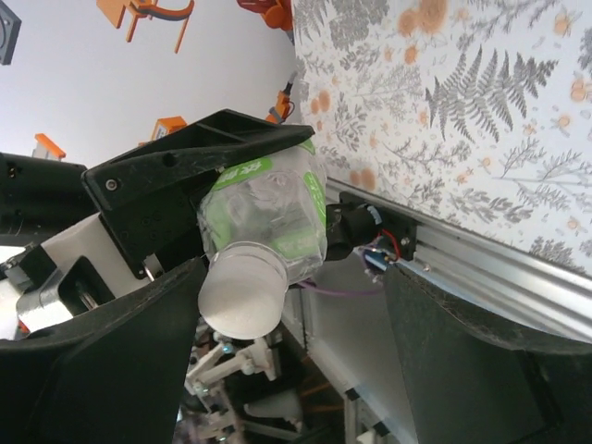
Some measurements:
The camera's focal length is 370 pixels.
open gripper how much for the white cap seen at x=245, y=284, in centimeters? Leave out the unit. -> 3.1
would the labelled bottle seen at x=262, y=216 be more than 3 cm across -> yes
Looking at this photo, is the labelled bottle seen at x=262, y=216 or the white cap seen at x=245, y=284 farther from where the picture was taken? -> labelled bottle
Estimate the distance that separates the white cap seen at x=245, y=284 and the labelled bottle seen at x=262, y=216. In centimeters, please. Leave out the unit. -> 4.5
